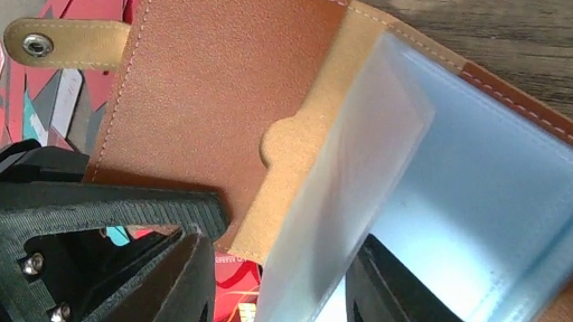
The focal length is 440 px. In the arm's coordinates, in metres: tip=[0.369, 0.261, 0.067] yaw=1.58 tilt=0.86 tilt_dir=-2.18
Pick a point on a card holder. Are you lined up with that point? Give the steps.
Card holder: at (219, 91)
Where the gripper would land if it went straight down: (313, 247)
Gap right in the image: about -0.043 m
Gap up in the image: about 0.038 m
Image right, in the arm's axes = (cos(yaw), sin(yaw)) = (cos(1.58), sin(1.58)) = (-0.009, 1.000)
Image up, in the arm's axes = (-sin(yaw), cos(yaw)) = (-1.000, -0.009)
Move = gap right * image right + gap up * image up = -0.043 * (-0.009, 1.000) + 0.038 * (-1.000, -0.009) = (-0.038, -0.043) m
Target = tip + move = (0.369, 0.261) + (-0.038, -0.043) = (0.331, 0.218) m
Distance to move = sqrt((-0.038)^2 + (-0.043)^2) = 0.057 m
Lined up (within 0.02 m)? 0.057 >= 0.02, so no
